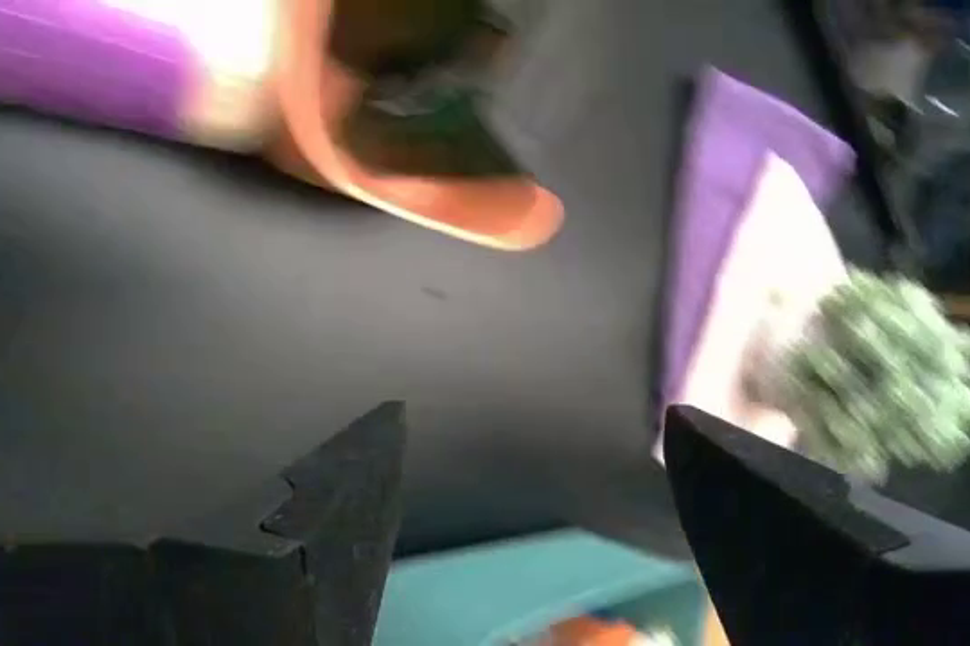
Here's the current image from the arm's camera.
From the wrist camera's view, if the gripper slides left, is it moving away from or toward the green plant?
A) away from
B) toward
A)
If the green plant slid a bit rightward in the camera's view, would the room between it and the gripper become larger or smaller?
A) larger
B) smaller
A)
